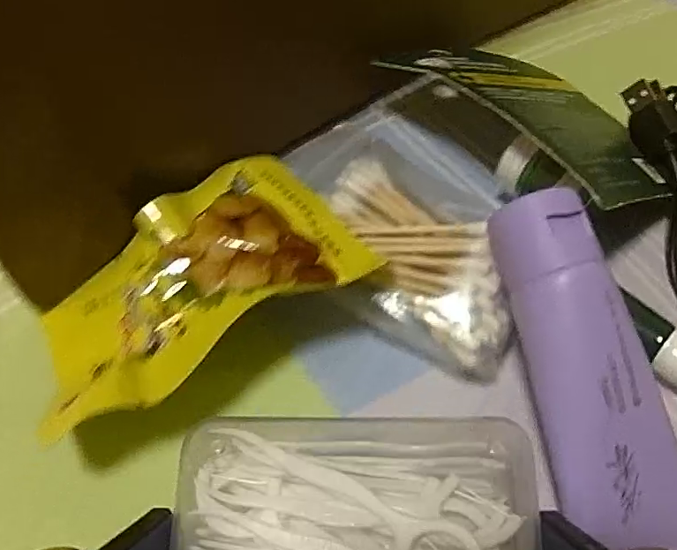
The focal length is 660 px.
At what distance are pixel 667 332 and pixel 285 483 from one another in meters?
0.128

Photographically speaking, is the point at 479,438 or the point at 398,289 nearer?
the point at 479,438

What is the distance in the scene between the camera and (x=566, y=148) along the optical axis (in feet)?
0.659

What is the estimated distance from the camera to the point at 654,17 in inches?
12.58

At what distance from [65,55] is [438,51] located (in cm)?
15.5

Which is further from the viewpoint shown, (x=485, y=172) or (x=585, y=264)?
(x=485, y=172)

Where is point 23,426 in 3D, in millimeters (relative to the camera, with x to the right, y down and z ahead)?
(-102, 46, 190)

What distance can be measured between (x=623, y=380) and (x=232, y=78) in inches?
5.90

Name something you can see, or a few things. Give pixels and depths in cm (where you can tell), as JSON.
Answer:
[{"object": "clear floss-pick box", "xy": [353, 531]}, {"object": "brown container", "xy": [238, 63], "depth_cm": 20.4}]

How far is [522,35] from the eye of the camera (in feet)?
0.989

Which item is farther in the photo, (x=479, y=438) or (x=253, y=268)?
(x=253, y=268)

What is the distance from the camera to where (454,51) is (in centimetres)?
26.2

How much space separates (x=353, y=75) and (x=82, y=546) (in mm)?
193

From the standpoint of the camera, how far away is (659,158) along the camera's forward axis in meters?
0.224

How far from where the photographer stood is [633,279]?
0.216m

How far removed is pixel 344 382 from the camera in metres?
0.197

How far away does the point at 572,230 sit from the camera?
0.169 meters

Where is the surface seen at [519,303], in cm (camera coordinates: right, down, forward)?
(4.8, 0.7, 16.9)
